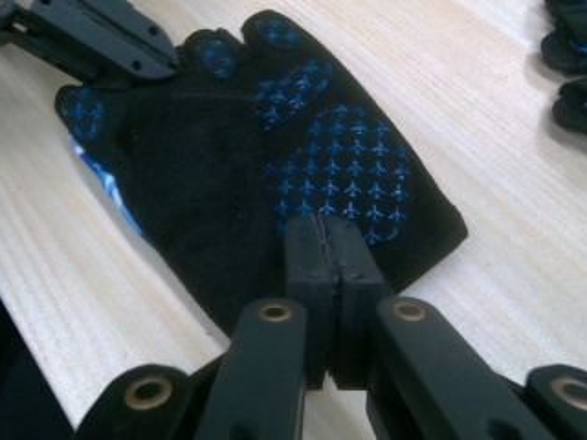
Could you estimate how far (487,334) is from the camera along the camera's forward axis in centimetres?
11.2

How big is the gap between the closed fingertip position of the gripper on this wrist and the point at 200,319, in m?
0.038

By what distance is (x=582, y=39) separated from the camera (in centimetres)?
13.6

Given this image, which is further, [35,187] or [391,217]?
[35,187]

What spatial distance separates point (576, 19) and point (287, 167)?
11.6cm

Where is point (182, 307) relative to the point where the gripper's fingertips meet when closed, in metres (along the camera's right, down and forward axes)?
(-0.037, 0.017, 0.003)

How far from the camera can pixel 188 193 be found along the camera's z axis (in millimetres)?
102

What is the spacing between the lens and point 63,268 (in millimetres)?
120

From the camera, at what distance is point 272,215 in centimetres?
10.3

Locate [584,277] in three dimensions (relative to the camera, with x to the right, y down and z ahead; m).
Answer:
(0.084, 0.017, 0.117)

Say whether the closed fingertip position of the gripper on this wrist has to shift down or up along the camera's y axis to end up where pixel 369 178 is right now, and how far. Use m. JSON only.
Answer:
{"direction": "up", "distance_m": 0.020}

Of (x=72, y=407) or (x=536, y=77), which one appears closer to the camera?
(x=72, y=407)

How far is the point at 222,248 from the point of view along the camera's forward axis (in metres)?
0.099

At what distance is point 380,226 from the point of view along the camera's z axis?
0.334ft

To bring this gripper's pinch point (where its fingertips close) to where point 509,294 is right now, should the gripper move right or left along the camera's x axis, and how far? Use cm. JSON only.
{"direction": "right", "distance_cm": 5.7}

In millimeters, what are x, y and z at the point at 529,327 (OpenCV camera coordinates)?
(65, 30, 112)

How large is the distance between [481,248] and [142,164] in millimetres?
101

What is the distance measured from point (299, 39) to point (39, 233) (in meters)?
0.106

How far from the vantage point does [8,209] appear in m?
0.128

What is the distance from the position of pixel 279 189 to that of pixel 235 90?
38mm

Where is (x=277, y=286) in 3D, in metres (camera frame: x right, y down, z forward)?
(-0.004, 0.016, 0.097)

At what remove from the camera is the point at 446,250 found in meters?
0.104

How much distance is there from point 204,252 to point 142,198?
23mm

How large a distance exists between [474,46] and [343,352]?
12.7 cm

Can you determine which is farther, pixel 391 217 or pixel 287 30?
pixel 287 30
